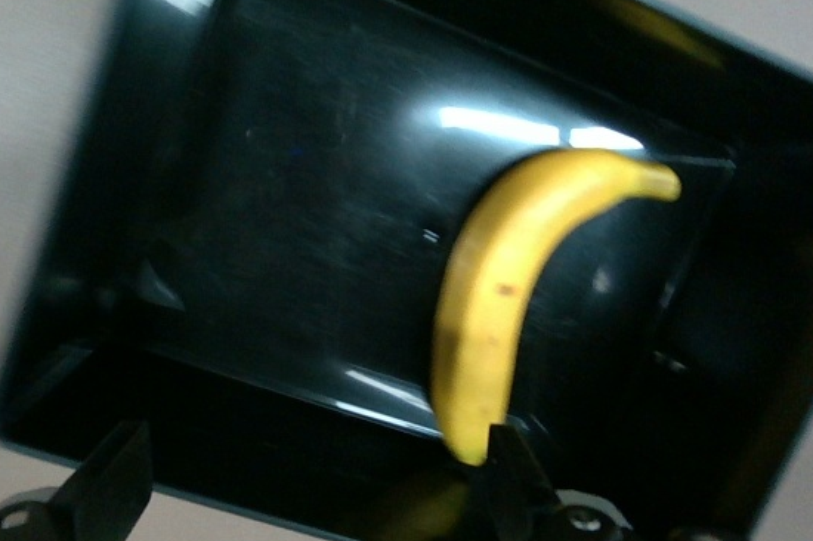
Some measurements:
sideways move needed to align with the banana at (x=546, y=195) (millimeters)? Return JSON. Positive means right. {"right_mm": 104}
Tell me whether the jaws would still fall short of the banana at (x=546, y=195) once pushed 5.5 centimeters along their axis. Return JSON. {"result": true}
